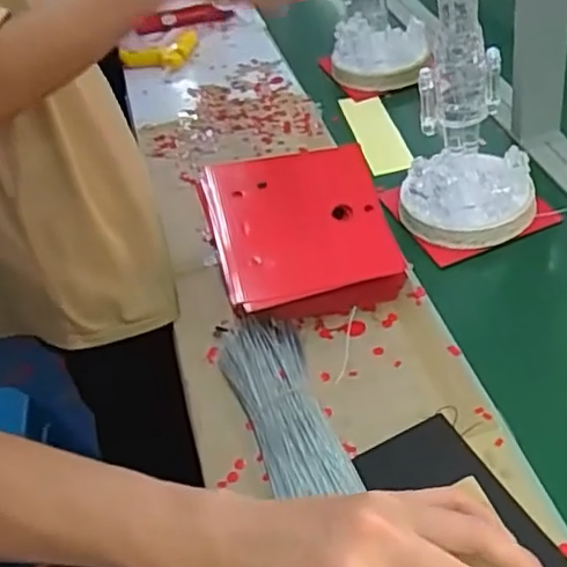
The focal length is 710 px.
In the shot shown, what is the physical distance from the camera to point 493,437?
76.7 centimetres

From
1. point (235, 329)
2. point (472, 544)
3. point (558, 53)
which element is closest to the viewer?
point (472, 544)

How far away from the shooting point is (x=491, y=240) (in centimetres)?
102.7

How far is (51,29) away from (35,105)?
7.9cm

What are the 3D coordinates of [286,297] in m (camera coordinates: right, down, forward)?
(0.010, 0.020, 0.919)

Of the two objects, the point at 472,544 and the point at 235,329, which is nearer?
the point at 472,544

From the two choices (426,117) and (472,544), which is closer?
(472,544)

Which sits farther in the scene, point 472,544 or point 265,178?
point 265,178

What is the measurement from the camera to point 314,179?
1.008 m

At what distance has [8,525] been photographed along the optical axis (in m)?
0.365

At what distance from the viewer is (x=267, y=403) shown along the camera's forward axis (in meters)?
0.823

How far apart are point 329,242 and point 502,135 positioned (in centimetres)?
50.0

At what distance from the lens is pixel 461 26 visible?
2.948ft

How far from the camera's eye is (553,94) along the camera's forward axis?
116.3 cm

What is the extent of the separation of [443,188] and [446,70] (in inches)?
6.50

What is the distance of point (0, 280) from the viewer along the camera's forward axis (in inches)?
39.09

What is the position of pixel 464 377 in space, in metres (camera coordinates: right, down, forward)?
(0.225, 0.117, 0.839)

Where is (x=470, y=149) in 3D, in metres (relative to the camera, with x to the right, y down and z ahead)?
(0.283, -0.199, 1.037)

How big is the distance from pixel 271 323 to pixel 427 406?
0.763ft

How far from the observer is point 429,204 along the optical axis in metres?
1.037

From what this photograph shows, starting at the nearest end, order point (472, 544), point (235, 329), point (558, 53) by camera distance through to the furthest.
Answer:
1. point (472, 544)
2. point (235, 329)
3. point (558, 53)

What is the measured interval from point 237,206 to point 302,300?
0.537 feet
